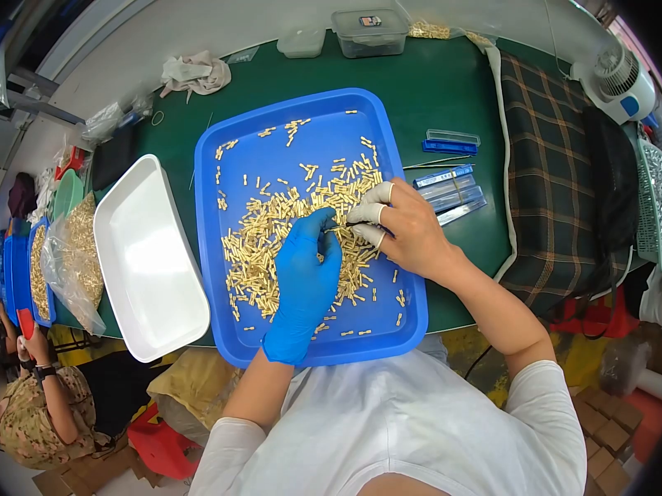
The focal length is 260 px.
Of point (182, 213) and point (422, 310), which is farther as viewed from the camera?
point (182, 213)

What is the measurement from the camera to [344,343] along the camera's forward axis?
13.44 inches

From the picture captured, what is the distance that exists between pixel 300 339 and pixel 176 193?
341 millimetres

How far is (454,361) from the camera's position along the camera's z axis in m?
1.089

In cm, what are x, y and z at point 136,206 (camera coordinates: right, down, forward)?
(-43.6, -9.9, 44.6)

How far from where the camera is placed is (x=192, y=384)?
2.055 feet

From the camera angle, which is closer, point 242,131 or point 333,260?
point 333,260

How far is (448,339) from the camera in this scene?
1.076 m

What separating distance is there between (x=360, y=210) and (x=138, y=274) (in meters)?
0.479

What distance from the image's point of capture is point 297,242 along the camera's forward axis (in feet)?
0.788

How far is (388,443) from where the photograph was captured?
0.585 ft

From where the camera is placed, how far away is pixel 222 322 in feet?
1.110

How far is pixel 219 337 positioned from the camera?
33.1 centimetres

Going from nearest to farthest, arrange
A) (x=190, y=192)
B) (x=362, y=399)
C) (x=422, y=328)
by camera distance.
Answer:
(x=362, y=399) → (x=422, y=328) → (x=190, y=192)

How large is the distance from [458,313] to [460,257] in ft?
0.420

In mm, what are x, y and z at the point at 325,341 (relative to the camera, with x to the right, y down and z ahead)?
(-6, 133, 345)

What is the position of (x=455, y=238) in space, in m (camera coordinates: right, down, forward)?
(0.182, -0.014, 0.340)

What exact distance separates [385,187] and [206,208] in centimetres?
26.3

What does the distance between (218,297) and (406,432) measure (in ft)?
0.992

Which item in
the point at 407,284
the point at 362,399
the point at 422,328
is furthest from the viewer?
the point at 407,284

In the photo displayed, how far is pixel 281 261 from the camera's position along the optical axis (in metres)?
0.245

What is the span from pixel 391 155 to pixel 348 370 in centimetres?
28.4
